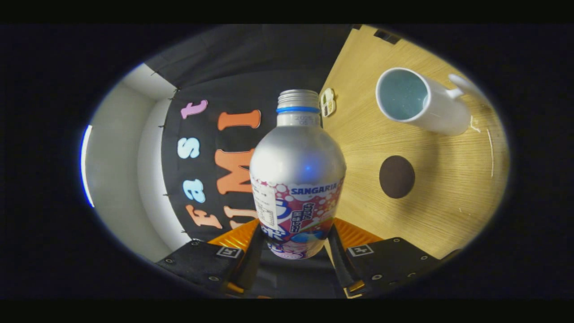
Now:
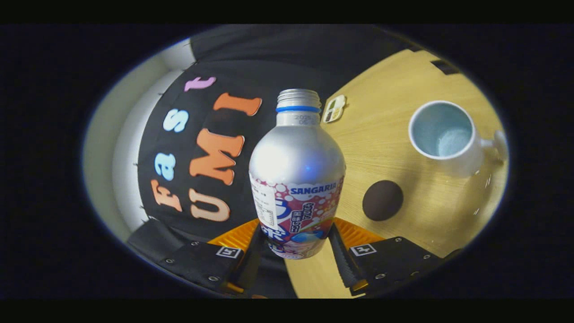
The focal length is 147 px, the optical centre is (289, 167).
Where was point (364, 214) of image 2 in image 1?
[385, 193]
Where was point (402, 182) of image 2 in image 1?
[407, 154]
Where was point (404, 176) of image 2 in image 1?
[407, 147]
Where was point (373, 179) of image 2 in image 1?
[382, 157]
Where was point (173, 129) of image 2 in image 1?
[189, 156]
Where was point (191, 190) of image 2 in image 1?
[225, 207]
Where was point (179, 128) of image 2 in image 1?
[195, 153]
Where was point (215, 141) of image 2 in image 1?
[232, 158]
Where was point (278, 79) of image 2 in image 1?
[265, 88]
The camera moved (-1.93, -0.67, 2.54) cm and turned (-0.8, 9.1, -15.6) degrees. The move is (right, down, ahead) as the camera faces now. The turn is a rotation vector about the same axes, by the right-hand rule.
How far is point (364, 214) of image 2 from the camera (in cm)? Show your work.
Same point in image 1: (385, 193)
Lens distortion: too large to triangulate
Depth ≈ 22.1 cm
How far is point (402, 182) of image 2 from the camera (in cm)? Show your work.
Same point in image 1: (407, 154)
Lens distortion: too large to triangulate
Depth ≈ 15.8 cm
